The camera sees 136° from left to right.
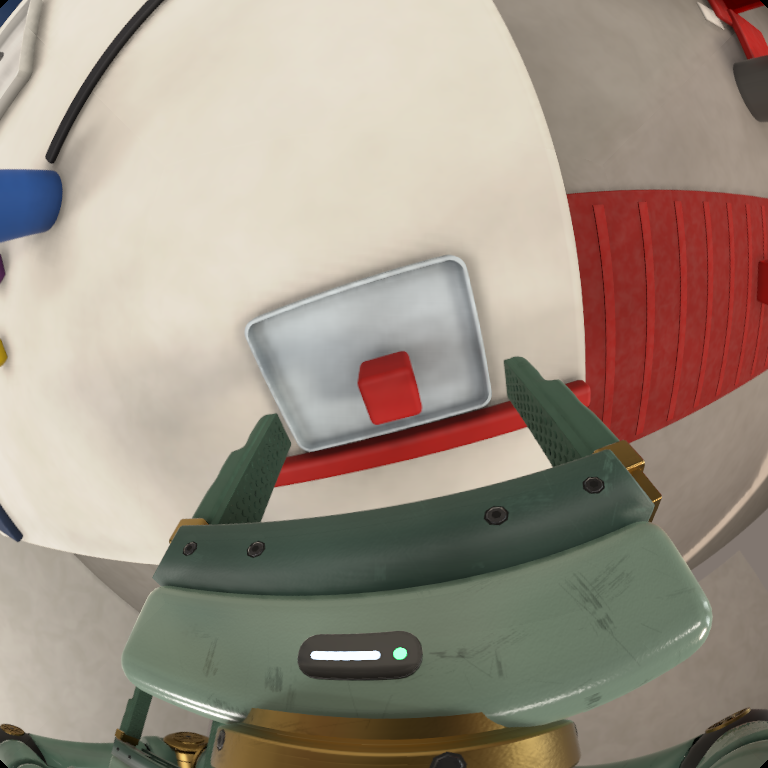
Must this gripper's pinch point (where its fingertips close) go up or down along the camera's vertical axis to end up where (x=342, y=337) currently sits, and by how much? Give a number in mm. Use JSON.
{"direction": "up", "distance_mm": 41}

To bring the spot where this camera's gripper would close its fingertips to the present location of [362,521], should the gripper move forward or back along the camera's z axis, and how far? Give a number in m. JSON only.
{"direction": "back", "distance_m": 0.090}

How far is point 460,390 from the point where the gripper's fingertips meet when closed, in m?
0.093

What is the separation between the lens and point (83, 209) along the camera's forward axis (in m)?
0.158

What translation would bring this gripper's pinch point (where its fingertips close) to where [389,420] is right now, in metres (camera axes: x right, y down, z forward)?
(0.000, 0.012, 0.038)

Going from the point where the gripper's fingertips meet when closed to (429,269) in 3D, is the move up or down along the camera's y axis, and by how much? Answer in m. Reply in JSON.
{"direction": "up", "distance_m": 0.081}

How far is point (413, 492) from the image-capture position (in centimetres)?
27.8

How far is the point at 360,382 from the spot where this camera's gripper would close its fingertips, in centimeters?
3.4

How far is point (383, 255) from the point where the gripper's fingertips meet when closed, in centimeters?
9.8

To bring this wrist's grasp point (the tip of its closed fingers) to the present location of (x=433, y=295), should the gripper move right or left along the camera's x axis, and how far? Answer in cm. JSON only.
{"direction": "right", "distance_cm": 2.8}

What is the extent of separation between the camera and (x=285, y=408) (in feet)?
0.747

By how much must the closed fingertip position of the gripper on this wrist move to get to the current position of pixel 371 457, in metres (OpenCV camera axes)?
(-0.013, 0.045, 0.084)

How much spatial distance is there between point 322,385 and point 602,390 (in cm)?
136.2

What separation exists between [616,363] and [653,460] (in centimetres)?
86.3

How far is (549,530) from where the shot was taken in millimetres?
47

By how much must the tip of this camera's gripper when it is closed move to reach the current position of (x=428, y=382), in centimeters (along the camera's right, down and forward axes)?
(2.8, -1.1, 7.4)

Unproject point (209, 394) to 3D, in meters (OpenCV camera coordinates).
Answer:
(-0.139, 0.008, 0.233)

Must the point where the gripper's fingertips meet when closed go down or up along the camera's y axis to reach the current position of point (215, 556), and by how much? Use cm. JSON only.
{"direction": "down", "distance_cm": 2.9}

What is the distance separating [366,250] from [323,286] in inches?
1.42

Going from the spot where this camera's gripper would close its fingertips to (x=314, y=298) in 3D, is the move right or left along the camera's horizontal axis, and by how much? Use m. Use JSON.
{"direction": "left", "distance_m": 0.045}
